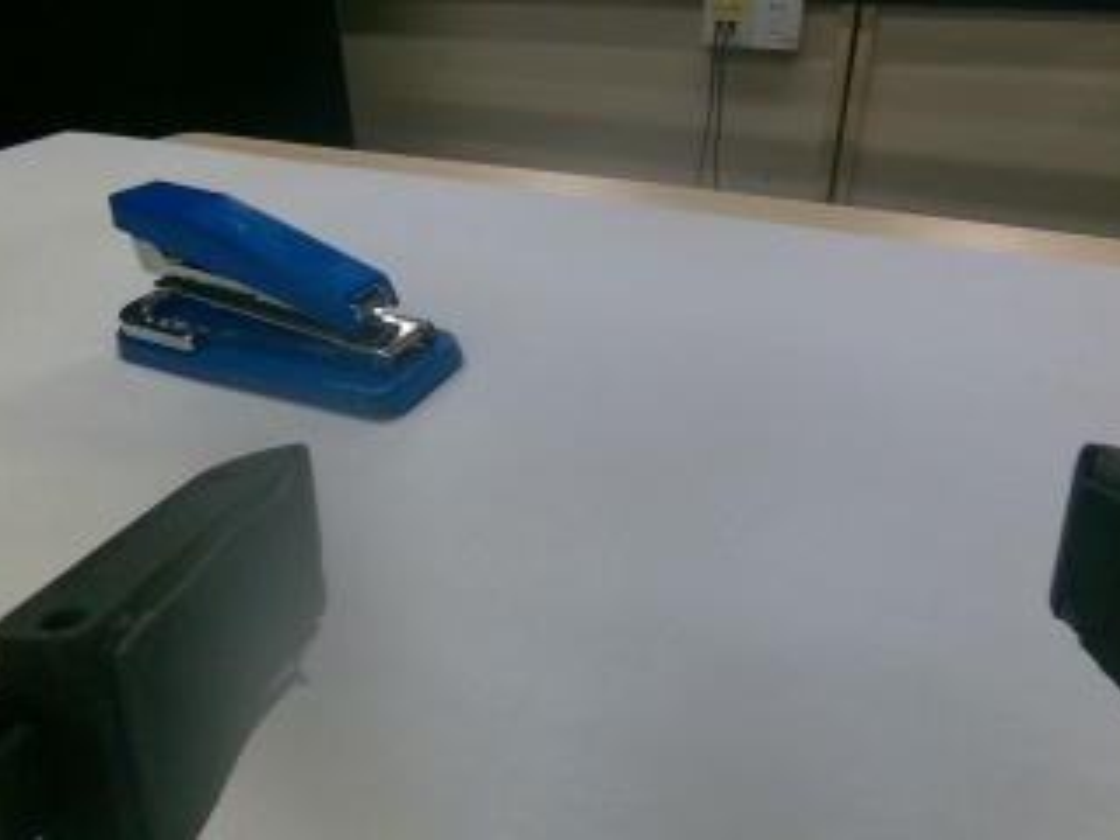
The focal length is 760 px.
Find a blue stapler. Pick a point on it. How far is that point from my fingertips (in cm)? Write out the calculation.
Where the fingertips would meet: at (675, 463), depth ≈ 11.2 cm
Blue stapler: at (267, 316), depth ≈ 26.8 cm
Ahead = object depth − fingertip depth = 26.8 − 11.2 = 15.6 cm
Right of the fingertips ≈ -13.1 cm
Down from the fingertips ≈ -4.3 cm
Straight-line distance = √(ahead² + right² + down²) = √(15.6² + (-13.1)² + (-4.3)²) = 20.8 cm
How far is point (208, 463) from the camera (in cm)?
23.6
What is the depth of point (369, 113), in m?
1.633
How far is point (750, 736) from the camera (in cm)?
15.7
